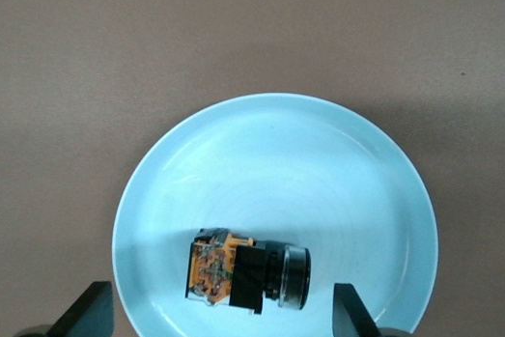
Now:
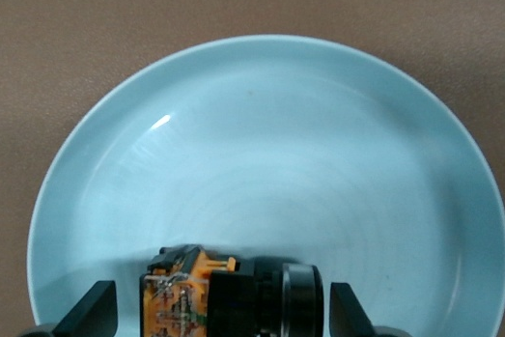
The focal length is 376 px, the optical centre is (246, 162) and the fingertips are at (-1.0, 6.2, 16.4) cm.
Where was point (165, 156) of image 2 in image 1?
[210, 166]
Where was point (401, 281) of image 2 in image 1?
[366, 261]
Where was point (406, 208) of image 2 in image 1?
[372, 210]
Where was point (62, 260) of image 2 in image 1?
[133, 232]
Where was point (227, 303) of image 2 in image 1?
[246, 266]
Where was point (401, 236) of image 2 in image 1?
[367, 229]
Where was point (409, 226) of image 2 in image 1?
[373, 223]
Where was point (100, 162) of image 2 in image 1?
[166, 166]
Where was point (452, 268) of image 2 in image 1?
[402, 254]
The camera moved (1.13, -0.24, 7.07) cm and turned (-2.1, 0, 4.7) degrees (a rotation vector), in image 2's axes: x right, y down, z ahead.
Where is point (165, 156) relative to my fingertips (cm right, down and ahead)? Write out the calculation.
In image 1: (210, 166)
Lens distortion: small
With the camera's turn undone = (210, 166) rotated by (2.1, 0, -4.7) degrees = (210, 155)
Parallax in x = 210 - 165 = 45 px
Pixels from centre = 210 - 246 = -36 px
Depth = (focal length * move right - pixels from centre * move ahead) / parallax = (376 * 1.13 - (-36) * 7.07) / 45 = (424.88 - (-254.52)) / 45 = 679.4 / 45 = 15.1 cm
Right of the camera = (x - centre x) * depth / focal length = (165 - 246) * 15.1 / 376 = -3.3 cm
Down from the camera = (y - centre y) * depth / focal length = (156 - 162) * 15.1 / 376 = -0.2 cm
From the fingertips = (right, down, depth) - fingertips = (-3.3, -0.2, 15.1) - (-1.0, 6.2, 16.4) = (-2.3, -6.4, -1.3) cm
Between the fingers? no
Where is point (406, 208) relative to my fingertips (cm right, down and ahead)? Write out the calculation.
In image 1: (372, 210)
Lens distortion: small
With the camera's turn undone = (372, 210) rotated by (2.1, 0, -4.7) degrees = (374, 186)
Parallax in x = 374 - 406 = -32 px
Pixels from centre = 374 - 246 = 128 px
Depth = (focal length * move right - pixels from centre * move ahead) / parallax = (376 * 1.13 - 128 * 7.07) / (-32) = (424.88 - 904.96) / (-32) = -480.08 / (-32) = 15.0 cm
Right of the camera = (x - centre x) * depth / focal length = (406 - 246) * 15.0 / 376 = 6.4 cm
Down from the camera = (y - centre y) * depth / focal length = (208 - 162) * 15.0 / 376 = 1.8 cm
From the fingertips = (right, down, depth) - fingertips = (6.4, 1.8, 15.0) - (-1.0, 6.2, 16.4) = (7.4, -4.4, -1.4) cm
Between the fingers? no
